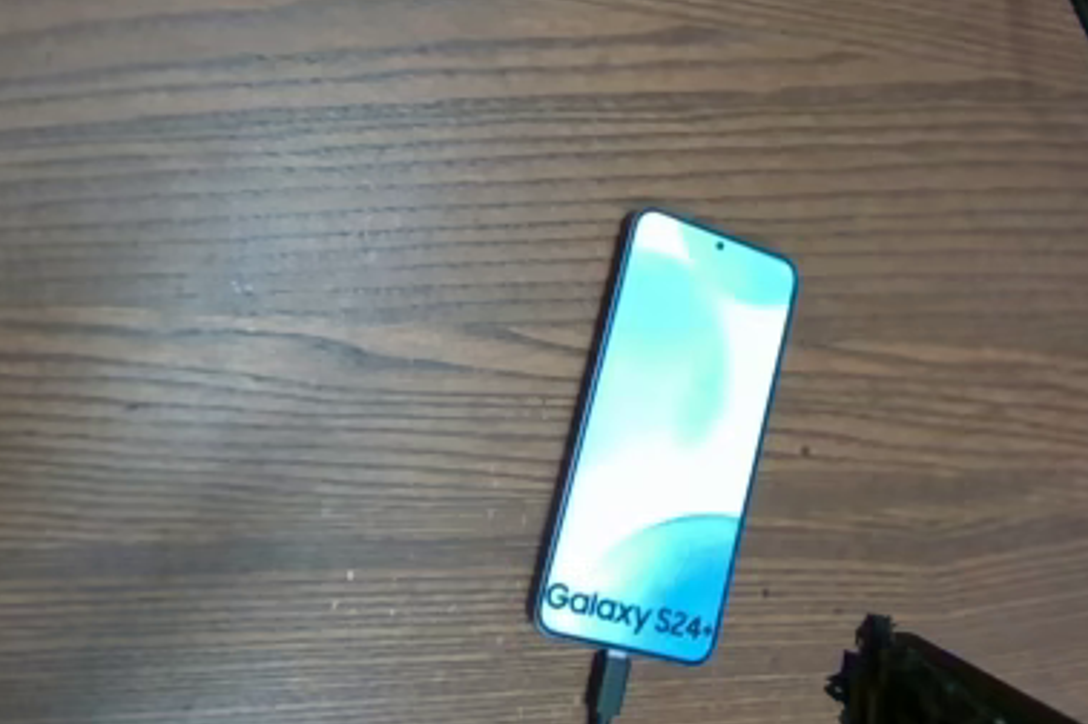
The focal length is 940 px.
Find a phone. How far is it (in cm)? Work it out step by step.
Position in the image: (632, 578)
Endpoints: (618, 648), (714, 231)
Size in pixels = sqrt((714 - 618)^2 + (648 - 231)^2) = 428 px
Physical size ≈ 15.6 cm
Depth = focal length * physical size / size in pixels = 940 * 15.6 / 428 = 34.3 cm
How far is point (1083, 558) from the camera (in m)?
0.416
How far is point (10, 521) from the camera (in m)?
0.278
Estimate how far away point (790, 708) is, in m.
0.365
